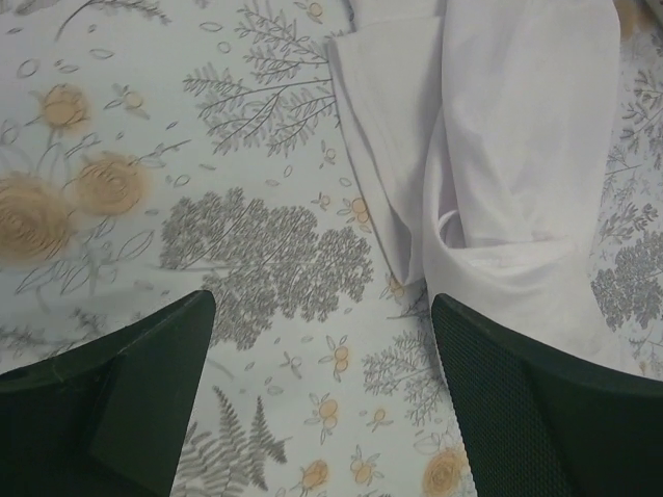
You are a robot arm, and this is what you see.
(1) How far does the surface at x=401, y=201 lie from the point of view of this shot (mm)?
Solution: 275mm, roughly.
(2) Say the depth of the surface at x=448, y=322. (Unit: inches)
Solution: It's roughly 5in from the lens.
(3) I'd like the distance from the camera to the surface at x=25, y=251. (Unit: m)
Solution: Around 0.18m.
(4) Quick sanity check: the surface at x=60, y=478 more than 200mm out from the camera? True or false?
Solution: false
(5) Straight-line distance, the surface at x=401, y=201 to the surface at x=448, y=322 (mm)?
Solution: About 155mm apart.
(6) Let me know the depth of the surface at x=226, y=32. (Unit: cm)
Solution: The camera is 21cm from the surface at x=226, y=32.
